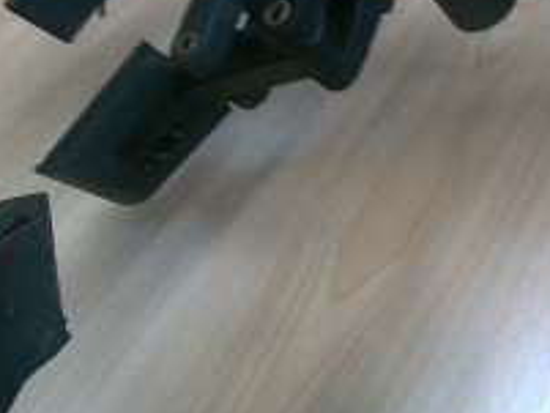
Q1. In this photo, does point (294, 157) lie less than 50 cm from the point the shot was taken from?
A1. yep

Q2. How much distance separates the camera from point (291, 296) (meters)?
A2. 0.205 m

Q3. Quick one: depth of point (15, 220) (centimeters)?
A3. 8.0 cm

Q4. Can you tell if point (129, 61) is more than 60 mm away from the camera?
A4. yep

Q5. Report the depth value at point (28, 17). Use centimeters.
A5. 18.6 cm

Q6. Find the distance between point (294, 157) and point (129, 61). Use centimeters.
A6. 12.0 cm

